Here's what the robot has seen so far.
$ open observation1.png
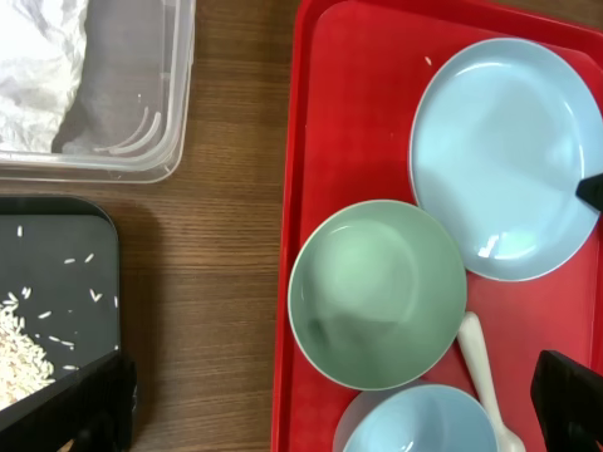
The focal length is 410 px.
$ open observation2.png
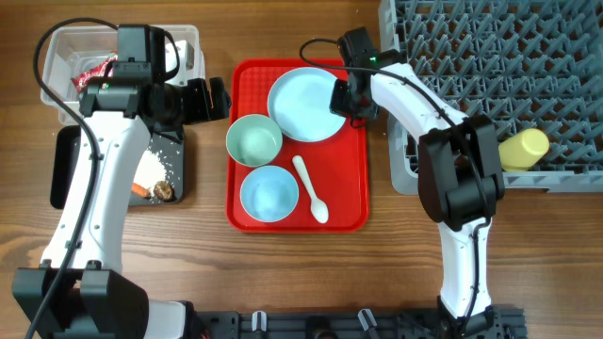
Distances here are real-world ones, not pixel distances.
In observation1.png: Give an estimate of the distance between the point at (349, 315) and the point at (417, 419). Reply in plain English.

About 0.091 m.

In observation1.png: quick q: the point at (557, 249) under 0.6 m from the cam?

Yes

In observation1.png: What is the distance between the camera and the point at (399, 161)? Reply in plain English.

Looks like 0.299 m.

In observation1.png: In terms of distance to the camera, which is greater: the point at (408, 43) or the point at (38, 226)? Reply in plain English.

I think the point at (408, 43).

